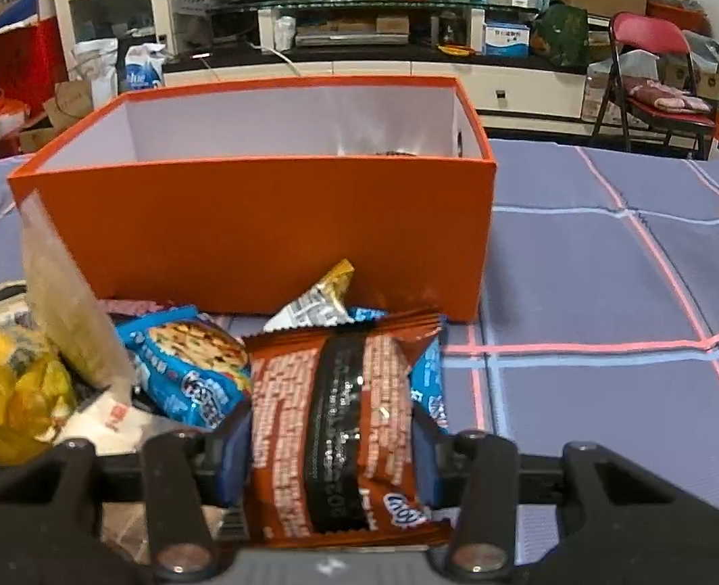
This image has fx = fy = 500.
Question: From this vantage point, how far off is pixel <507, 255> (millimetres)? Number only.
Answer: 353

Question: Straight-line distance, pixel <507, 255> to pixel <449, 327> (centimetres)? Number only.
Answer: 9

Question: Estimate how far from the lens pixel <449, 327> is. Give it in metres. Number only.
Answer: 0.29

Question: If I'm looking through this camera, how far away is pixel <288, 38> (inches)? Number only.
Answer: 58

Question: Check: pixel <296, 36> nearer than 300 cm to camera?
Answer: Yes.

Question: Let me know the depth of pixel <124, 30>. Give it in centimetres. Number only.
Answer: 154

